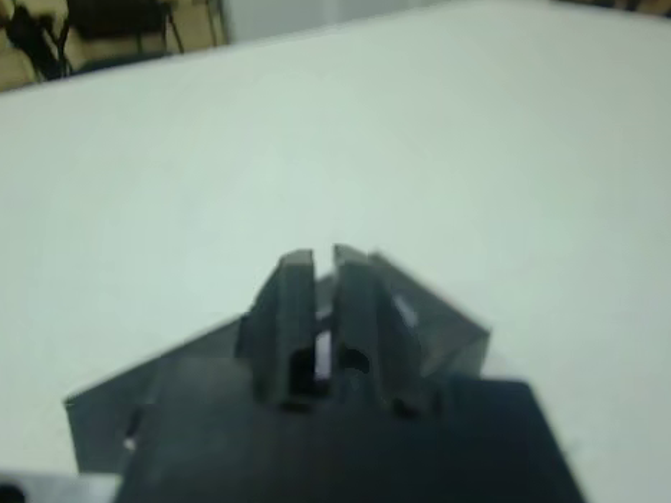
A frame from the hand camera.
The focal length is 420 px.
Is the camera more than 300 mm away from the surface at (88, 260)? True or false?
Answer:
false
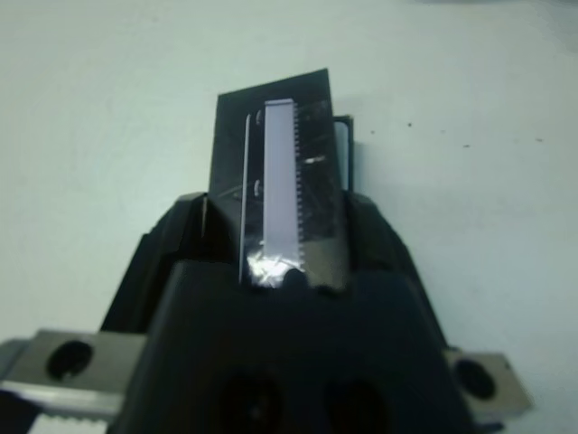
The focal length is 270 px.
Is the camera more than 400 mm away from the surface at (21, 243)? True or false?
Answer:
false
